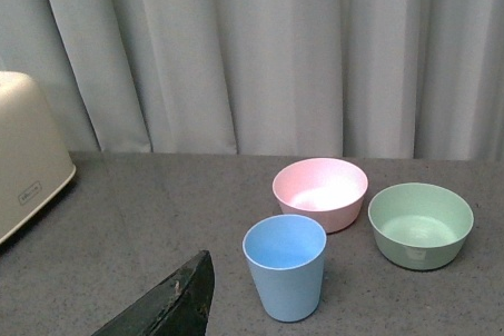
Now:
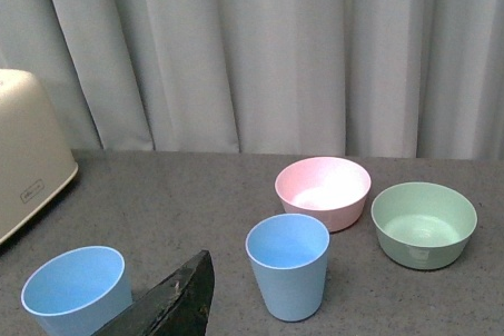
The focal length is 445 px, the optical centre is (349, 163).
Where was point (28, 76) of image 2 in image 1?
[26, 78]
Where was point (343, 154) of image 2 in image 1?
[340, 155]
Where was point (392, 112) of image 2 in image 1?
[389, 114]
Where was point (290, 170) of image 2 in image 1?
[288, 172]
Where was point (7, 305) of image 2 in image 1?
[5, 306]
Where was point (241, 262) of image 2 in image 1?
[239, 262]
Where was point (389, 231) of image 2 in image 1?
[386, 232]
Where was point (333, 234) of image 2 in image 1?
[330, 234]
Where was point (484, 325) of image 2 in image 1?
[480, 325]
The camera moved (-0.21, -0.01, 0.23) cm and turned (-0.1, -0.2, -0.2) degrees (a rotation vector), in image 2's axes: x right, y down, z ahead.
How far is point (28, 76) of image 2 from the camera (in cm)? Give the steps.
Match in image 1: (26, 78)
Lens distortion: too large to triangulate
Depth by eye: about 54.6 cm
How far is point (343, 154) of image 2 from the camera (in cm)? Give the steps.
Match in image 1: (340, 155)
Lens distortion: small
With the camera's turn undone = (340, 155) rotated by (0.1, 0.2, 0.2) degrees = (342, 154)
Parallax in x = 342 - 343 = -1 px, too small to triangulate
Depth by eye: about 72.6 cm
